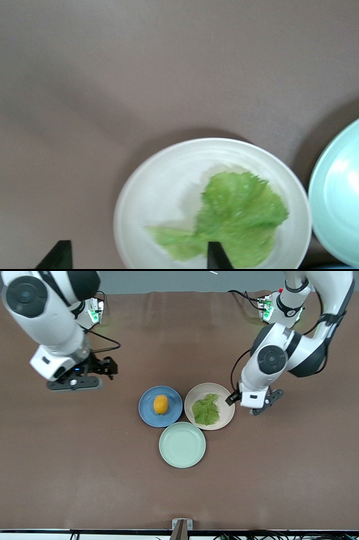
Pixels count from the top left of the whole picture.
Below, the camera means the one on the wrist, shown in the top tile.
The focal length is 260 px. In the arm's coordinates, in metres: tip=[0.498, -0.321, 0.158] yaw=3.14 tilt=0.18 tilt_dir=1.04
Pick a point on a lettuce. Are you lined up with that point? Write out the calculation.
Lettuce: pixel (234, 213)
Where the gripper would land: (158, 180)
Error right in the image: about 0.092 m
Error up in the image: about -0.042 m
Image right, in the arm's axes = (cos(yaw), sin(yaw)) = (cos(3.14), sin(3.14)) = (-1.000, 0.002)
Image up, in the arm's axes = (-sin(yaw), cos(yaw)) = (-0.002, -1.000)
Move = error right * image right + error up * image up = 0.092 * (-1.000, 0.002) + (-0.042) * (-0.002, -1.000) = (-0.092, 0.042) m
Goal = tip + move = (0.498, -0.321) + (-0.092, 0.042) = (0.406, -0.279) m
Distance to move = sqrt((-0.092)^2 + 0.042^2) = 0.101 m
Lined up (within 0.02 m)? 0.101 >= 0.02, so no
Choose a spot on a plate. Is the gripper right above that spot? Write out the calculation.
Plate: pixel (153, 218)
Where the gripper would land: (158, 180)
Error right in the image: about -0.007 m
Error up in the image: about -0.054 m
Image right, in the arm's axes = (cos(yaw), sin(yaw)) = (cos(3.14), sin(3.14)) = (-1.000, 0.002)
Image up, in the arm's axes = (-sin(yaw), cos(yaw)) = (-0.002, -1.000)
Move = error right * image right + error up * image up = -0.007 * (-1.000, 0.002) + (-0.054) * (-0.002, -1.000) = (0.007, 0.054) m
Goal = tip + move = (0.498, -0.321) + (0.007, 0.054) = (0.505, -0.267) m
Distance to move = sqrt(0.007^2 + 0.054^2) = 0.054 m
Lined up (within 0.02 m)? 0.054 >= 0.02, so no
